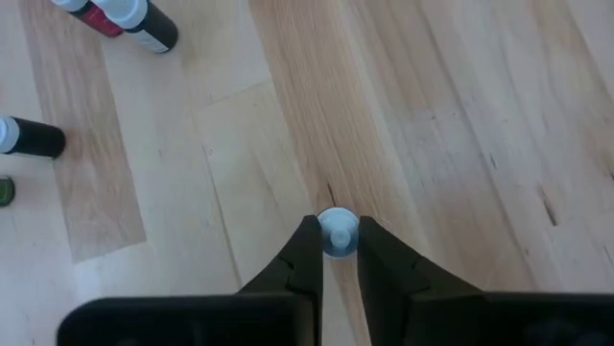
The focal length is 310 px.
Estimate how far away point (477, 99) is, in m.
0.135
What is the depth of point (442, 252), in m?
0.133
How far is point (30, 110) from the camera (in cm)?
17.8
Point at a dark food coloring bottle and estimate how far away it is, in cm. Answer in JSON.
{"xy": [33, 138], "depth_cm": 15.5}
